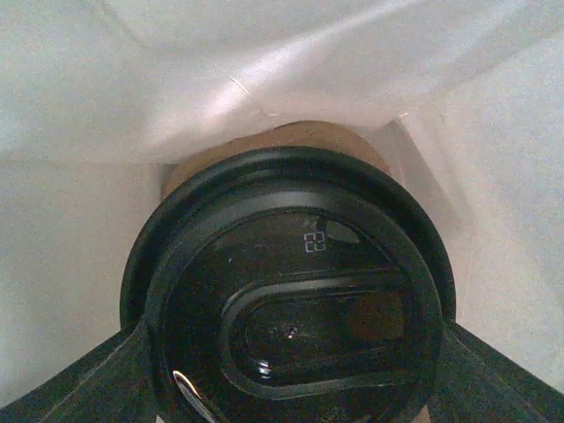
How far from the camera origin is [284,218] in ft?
0.295

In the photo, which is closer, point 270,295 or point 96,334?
point 270,295

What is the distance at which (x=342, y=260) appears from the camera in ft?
0.303

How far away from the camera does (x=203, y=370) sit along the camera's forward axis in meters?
0.092

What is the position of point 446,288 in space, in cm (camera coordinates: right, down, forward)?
(4.5, 2.1, 10.3)

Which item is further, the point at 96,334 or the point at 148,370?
the point at 96,334

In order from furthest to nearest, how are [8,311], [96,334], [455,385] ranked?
[96,334] → [8,311] → [455,385]

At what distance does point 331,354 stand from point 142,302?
2.00 inches

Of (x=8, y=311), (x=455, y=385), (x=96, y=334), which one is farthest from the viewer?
(x=96, y=334)

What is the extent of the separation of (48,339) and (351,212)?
12.9cm

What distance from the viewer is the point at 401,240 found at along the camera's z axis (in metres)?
0.091

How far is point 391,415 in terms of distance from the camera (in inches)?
3.69

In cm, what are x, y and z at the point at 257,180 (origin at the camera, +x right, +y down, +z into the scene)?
(-0.6, -0.8, 9.4)

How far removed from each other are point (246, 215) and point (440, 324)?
0.053 meters

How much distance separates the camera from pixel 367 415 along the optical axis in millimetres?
94

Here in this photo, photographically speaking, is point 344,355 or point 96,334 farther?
point 96,334

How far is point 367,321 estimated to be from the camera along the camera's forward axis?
94 millimetres

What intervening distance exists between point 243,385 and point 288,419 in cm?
1.4

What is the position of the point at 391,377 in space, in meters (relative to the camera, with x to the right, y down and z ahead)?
(0.027, 0.040, 0.093)

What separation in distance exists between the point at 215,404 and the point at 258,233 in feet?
0.142

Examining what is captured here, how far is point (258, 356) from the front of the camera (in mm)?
94

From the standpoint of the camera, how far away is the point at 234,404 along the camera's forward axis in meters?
0.093
